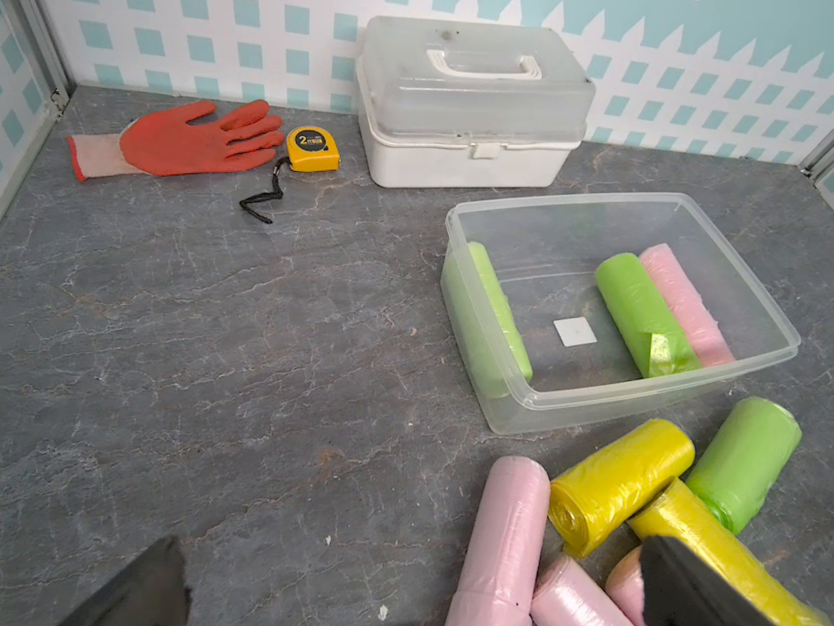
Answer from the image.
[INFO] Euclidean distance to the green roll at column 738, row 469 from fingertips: 409 mm
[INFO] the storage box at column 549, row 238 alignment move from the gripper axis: 154 mm right, 74 mm down
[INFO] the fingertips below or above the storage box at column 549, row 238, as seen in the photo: below
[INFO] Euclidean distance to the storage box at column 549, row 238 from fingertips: 448 mm
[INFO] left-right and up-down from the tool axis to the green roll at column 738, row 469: 277 mm right, 200 mm down
